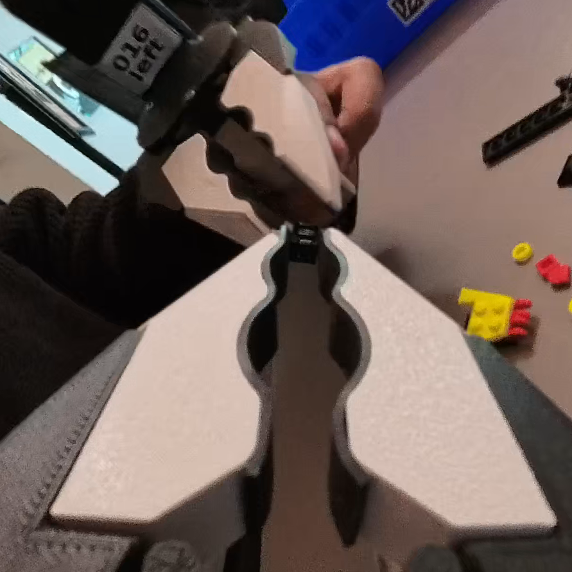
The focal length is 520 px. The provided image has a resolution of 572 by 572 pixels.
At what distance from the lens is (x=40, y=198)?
0.443 metres

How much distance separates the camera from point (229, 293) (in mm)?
105

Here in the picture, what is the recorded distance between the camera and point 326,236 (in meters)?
0.126

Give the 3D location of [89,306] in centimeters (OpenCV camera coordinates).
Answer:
(-16.4, 1.6, 44.3)

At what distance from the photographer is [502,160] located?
26.7 centimetres

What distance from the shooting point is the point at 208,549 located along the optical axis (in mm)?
73

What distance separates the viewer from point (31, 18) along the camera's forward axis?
0.219 m

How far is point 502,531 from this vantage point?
0.205 feet

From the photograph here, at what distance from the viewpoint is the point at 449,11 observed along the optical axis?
1.520 feet

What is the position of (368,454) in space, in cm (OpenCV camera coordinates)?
(1.2, 2.3, 7.2)

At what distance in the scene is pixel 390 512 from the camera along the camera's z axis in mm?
69
